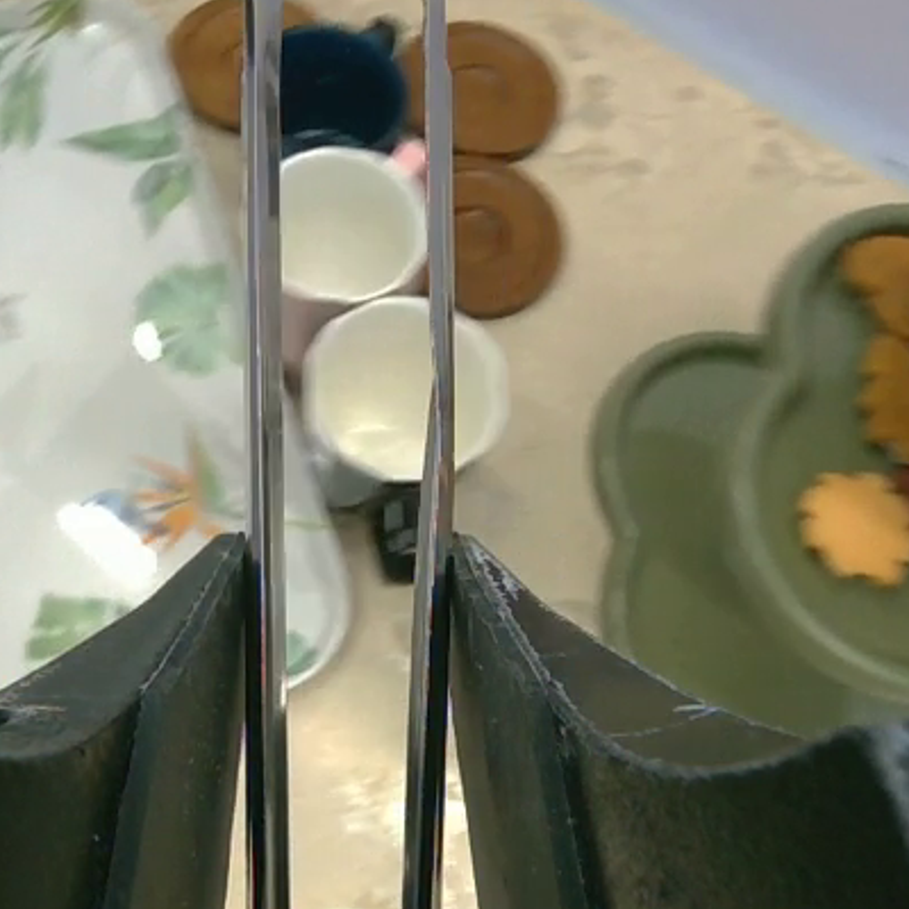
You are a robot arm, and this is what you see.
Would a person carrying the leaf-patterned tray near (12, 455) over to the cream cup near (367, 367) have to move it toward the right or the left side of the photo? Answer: right
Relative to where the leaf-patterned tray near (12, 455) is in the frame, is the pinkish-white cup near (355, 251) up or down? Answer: up
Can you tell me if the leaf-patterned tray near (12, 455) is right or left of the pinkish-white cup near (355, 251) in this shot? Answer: left
